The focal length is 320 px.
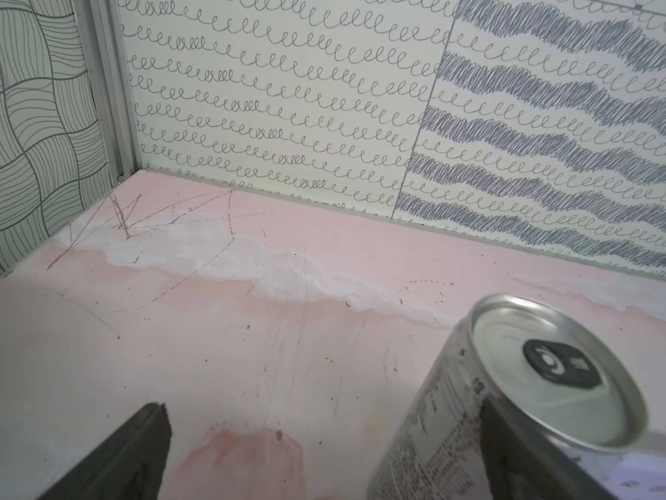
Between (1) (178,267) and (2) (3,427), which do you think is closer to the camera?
(2) (3,427)

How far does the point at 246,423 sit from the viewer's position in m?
0.219

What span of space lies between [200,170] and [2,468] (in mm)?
370

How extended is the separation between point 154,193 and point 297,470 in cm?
33.9

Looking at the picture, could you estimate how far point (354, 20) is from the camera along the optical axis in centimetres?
35.2

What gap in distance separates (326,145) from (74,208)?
33.2 centimetres

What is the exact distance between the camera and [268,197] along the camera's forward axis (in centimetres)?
43.9

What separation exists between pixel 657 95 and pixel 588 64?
0.292 ft

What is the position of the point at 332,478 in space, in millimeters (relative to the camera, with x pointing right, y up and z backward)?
(-1, -131, -206)

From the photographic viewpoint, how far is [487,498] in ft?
0.364

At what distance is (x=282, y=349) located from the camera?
0.875ft

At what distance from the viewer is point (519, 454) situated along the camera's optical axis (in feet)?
0.267

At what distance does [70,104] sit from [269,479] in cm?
42.5

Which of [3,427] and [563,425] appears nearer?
[563,425]

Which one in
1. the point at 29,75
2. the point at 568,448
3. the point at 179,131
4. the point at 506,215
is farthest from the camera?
the point at 506,215

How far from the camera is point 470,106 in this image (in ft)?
1.286

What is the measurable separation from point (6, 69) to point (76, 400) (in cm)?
29.1

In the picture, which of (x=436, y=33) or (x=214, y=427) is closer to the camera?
(x=214, y=427)

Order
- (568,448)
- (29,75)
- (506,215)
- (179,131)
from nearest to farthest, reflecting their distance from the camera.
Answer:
(568,448), (29,75), (179,131), (506,215)

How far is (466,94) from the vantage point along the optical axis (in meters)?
0.385

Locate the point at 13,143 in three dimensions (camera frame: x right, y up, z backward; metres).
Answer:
(-0.313, 0.098, -0.304)

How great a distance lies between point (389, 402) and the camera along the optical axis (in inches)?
9.86

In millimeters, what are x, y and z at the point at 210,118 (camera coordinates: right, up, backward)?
(-167, 166, -427)
